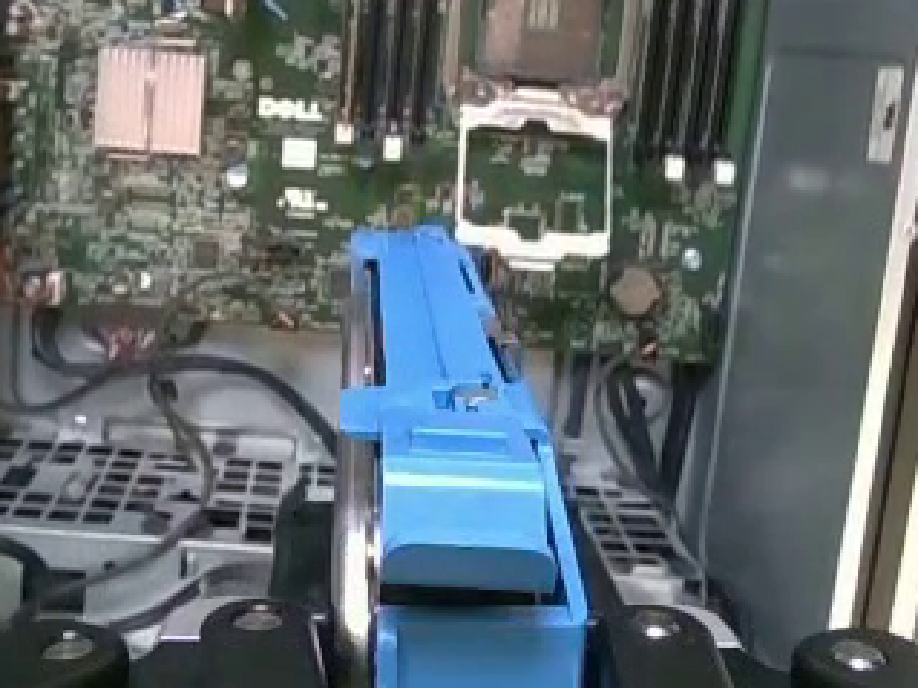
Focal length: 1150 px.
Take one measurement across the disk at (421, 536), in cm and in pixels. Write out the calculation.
Real size ~ 2.7 cm
Edge pixels: (335, 536), (571, 536)
Apparent size = 571 - 335 = 236 px
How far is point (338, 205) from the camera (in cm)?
48.5
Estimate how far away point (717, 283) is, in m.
0.49
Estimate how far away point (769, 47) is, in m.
0.47
